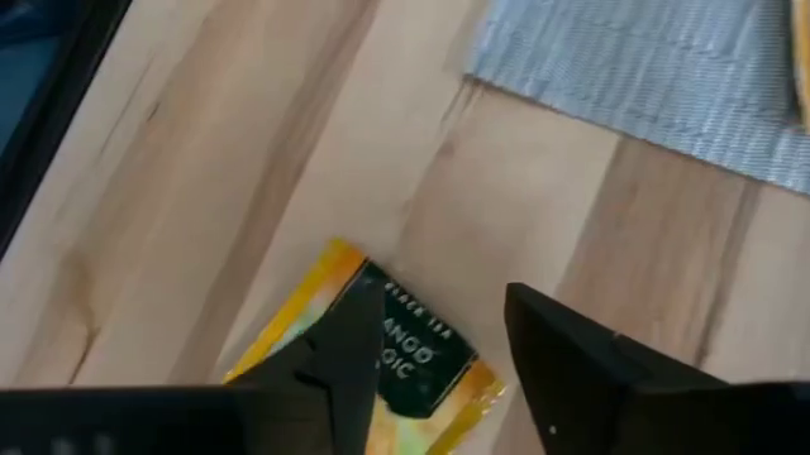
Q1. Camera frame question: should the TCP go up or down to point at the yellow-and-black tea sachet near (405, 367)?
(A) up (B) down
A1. B

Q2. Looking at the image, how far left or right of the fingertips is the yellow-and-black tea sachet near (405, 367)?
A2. 1.3 cm left

